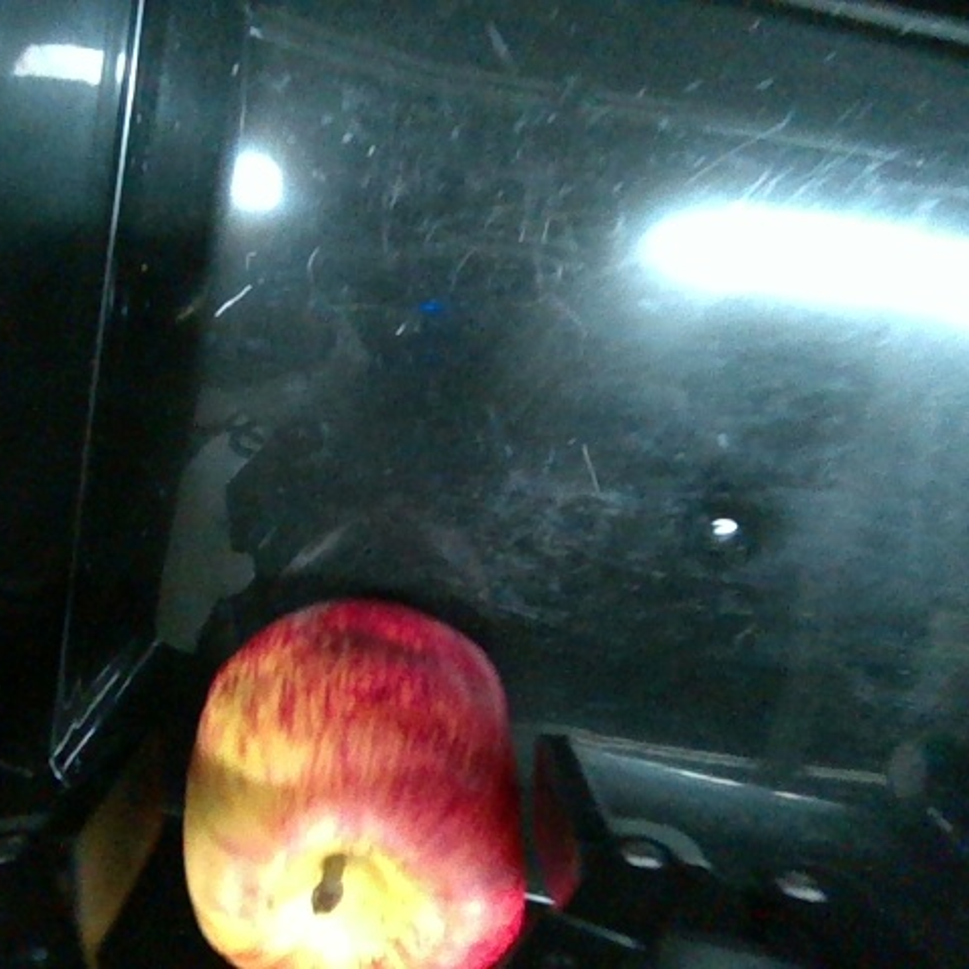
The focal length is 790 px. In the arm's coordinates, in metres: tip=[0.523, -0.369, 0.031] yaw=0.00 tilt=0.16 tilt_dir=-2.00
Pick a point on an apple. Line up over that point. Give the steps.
Apple: pixel (352, 784)
Going straight down, the gripper lands at: (345, 788)
Gap right in the image ≈ 0.006 m
Gap up in the image ≈ 0.022 m
Image right, in the arm's axes = (cos(yaw), sin(yaw)) = (cos(0.00), sin(0.00)) = (1.000, 0.000)
Image up, in the arm's axes = (-sin(yaw), cos(yaw)) = (0.000, 1.000)
Move = gap right * image right + gap up * image up = 0.006 * (1.000, 0.000) + 0.022 * (0.000, 1.000) = (0.006, 0.022) m
New position = tip + move = (0.523, -0.369) + (0.006, 0.022) = (0.529, -0.347) m
Length of the move = sqrt(0.006^2 + 0.022^2) = 0.023 m
Already lined up (within 0.02 m)? 0.023 >= 0.02, so no
